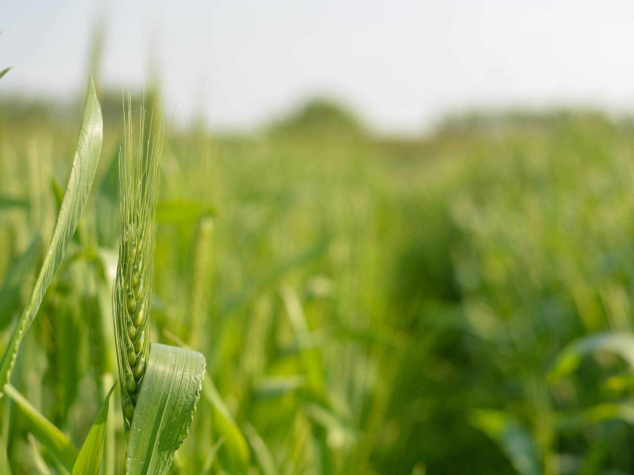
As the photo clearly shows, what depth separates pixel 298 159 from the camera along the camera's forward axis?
342 centimetres

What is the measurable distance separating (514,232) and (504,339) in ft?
1.17

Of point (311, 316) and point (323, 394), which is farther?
point (311, 316)

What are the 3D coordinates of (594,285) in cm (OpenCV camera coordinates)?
(54, 9, 95)

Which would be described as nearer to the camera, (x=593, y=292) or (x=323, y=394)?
(x=323, y=394)

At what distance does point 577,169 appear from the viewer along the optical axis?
2.22 metres

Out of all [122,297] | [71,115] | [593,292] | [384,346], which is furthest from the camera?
[384,346]

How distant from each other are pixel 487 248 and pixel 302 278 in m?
0.70

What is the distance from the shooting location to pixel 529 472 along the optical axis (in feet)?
2.76

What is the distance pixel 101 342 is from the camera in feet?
1.36

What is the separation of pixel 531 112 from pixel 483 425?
9.30ft

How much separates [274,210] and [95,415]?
0.83 meters

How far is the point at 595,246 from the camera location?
126cm

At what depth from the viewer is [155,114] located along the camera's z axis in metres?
0.48

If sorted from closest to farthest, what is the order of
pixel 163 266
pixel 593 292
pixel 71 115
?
pixel 71 115
pixel 163 266
pixel 593 292

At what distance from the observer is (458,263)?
2148 mm

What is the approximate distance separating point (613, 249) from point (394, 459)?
2.28ft

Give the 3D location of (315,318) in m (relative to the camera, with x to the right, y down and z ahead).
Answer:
(0.00, 0.18, 1.10)

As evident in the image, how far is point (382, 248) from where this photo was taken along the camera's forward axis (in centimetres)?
185

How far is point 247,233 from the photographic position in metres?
1.36

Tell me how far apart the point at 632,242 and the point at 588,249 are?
0.34ft

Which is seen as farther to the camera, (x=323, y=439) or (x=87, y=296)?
(x=323, y=439)

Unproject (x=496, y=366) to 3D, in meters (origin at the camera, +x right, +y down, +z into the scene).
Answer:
(0.51, 0.37, 1.39)
